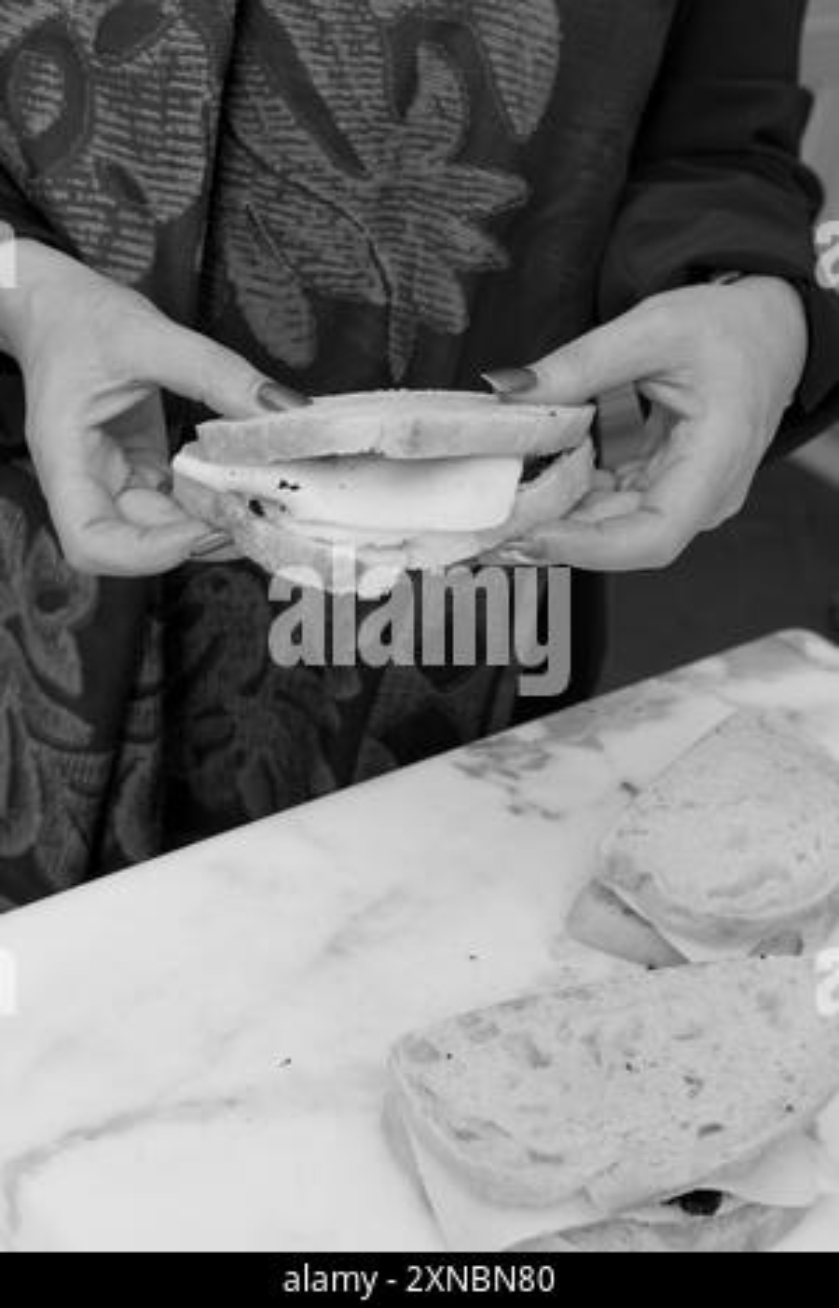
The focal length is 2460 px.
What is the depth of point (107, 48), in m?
0.906
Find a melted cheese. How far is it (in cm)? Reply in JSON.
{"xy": [376, 490], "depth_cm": 91.2}
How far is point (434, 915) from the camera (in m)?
0.939
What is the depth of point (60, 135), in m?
0.914
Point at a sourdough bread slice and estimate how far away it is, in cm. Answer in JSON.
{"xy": [401, 560], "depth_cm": 91.7}
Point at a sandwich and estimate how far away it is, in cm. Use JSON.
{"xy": [387, 482], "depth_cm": 91.8}
